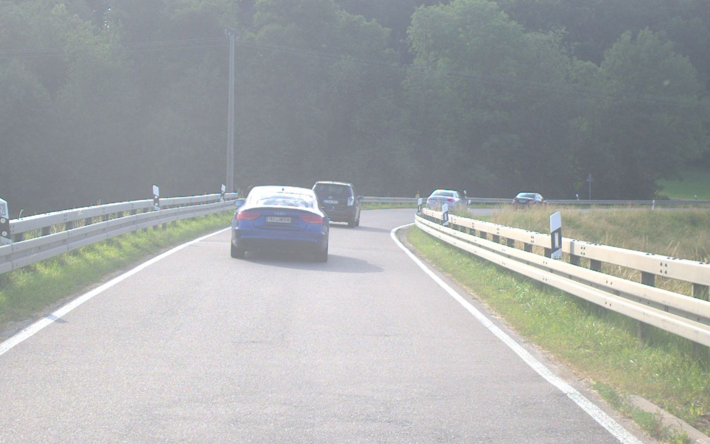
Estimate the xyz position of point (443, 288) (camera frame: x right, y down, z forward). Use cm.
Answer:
(122, 91, 2072)

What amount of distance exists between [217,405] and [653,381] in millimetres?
3178

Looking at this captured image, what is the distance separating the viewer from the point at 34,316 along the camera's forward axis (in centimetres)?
1519

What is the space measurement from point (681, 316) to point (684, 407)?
2.11 m

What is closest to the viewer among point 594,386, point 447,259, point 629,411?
point 629,411

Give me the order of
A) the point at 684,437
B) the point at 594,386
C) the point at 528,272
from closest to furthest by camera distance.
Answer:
the point at 684,437 → the point at 594,386 → the point at 528,272

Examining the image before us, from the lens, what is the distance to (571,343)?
539 inches

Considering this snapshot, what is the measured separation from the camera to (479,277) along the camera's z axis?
23.2m

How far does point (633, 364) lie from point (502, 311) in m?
5.40

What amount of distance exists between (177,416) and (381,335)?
17.7 feet

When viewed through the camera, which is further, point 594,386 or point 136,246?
point 136,246

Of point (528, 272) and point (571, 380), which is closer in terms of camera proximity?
point (571, 380)

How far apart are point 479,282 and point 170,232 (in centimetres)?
1029

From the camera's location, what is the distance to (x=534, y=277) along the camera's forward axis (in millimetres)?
20720

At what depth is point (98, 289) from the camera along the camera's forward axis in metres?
18.1

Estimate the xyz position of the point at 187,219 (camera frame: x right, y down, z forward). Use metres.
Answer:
(-4.16, -0.06, 37.19)

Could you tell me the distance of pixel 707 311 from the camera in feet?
36.0

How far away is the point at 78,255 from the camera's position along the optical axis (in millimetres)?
21424

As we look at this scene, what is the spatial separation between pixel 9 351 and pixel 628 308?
640 centimetres

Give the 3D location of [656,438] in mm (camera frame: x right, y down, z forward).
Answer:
(1800, 1284, 8976)

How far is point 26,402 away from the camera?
9.63 meters

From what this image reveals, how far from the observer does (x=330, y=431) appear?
890cm

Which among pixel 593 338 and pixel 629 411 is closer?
pixel 629 411
